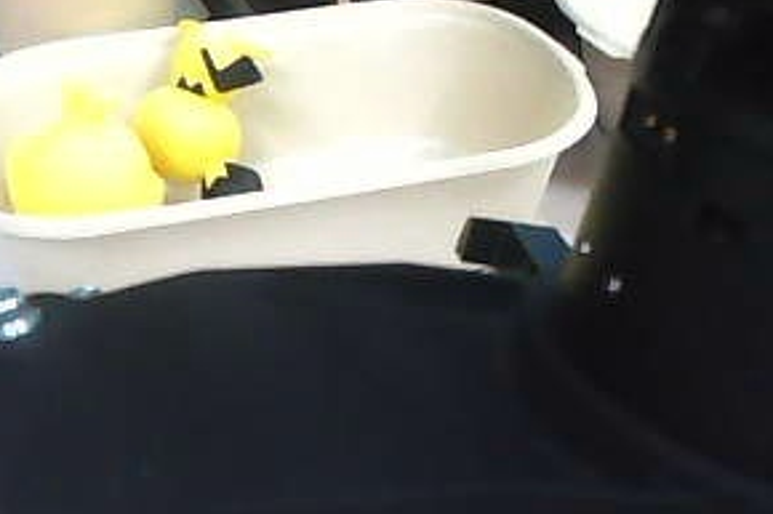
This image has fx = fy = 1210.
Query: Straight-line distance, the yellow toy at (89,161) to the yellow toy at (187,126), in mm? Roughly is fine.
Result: 41
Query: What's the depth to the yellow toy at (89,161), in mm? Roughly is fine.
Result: 322
